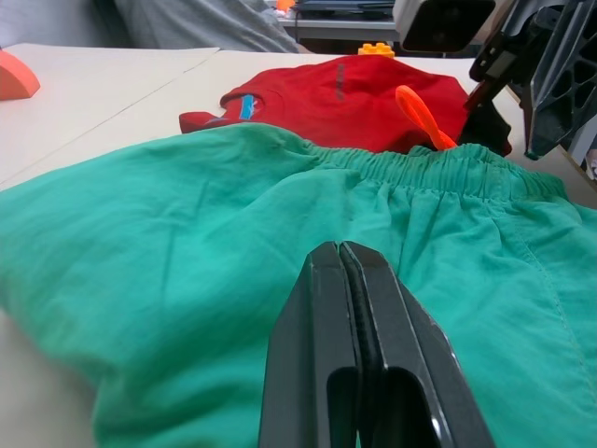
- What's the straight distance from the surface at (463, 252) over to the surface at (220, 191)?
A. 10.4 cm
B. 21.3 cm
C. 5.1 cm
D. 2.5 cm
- A
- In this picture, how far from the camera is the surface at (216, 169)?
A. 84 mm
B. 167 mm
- B
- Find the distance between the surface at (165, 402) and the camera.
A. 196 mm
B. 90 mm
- B
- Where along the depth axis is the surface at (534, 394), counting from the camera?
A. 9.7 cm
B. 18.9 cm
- A
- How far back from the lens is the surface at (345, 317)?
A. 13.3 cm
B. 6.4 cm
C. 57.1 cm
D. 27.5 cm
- B
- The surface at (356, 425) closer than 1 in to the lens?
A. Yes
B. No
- B
